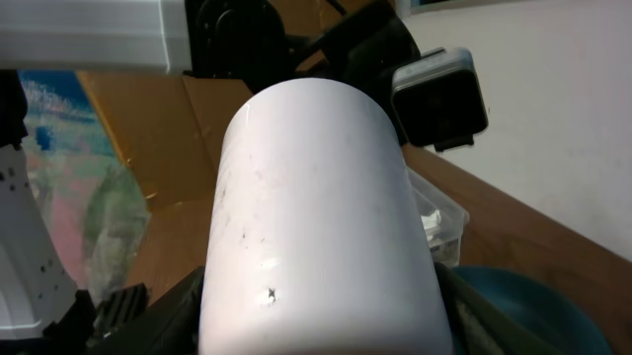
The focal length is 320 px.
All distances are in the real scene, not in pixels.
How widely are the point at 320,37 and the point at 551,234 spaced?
0.536m

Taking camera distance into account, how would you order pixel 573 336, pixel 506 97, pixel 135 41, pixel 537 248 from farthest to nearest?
pixel 506 97 → pixel 537 248 → pixel 573 336 → pixel 135 41

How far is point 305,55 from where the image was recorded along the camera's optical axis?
0.765 feet

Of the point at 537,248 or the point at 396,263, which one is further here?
the point at 537,248

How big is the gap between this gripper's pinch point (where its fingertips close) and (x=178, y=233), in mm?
777

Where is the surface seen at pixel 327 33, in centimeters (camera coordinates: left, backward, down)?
(-1.1, -23.4, -10.5)

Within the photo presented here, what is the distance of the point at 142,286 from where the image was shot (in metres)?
0.609

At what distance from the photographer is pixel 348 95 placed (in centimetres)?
11.0

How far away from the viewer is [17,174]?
29.3cm

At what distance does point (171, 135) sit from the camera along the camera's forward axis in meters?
0.844

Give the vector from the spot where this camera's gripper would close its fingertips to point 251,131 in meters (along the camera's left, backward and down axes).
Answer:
(0.020, -0.008, -0.049)

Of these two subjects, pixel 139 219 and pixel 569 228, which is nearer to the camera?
pixel 569 228

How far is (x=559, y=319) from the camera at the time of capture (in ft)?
1.192

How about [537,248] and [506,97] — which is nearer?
[537,248]

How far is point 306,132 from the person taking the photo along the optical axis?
94 mm

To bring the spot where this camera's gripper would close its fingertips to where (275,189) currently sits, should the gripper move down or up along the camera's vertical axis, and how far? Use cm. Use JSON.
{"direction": "up", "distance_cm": 3.1}

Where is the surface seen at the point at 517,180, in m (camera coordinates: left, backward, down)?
(-0.401, -0.621, 0.010)

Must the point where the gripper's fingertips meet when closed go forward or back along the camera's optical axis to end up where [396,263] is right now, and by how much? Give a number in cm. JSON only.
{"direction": "back", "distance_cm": 2.2}

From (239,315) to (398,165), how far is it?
6.4 centimetres

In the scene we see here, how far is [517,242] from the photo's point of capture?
534 mm

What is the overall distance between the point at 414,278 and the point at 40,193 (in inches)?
40.47

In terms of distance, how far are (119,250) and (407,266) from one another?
3.489 ft

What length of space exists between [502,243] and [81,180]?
3.226 feet

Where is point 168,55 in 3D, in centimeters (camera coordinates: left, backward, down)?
(9.9, -21.8, -8.2)

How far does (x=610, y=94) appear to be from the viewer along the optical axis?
427mm

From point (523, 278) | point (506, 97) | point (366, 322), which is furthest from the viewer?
point (506, 97)

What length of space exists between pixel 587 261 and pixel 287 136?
0.577 m
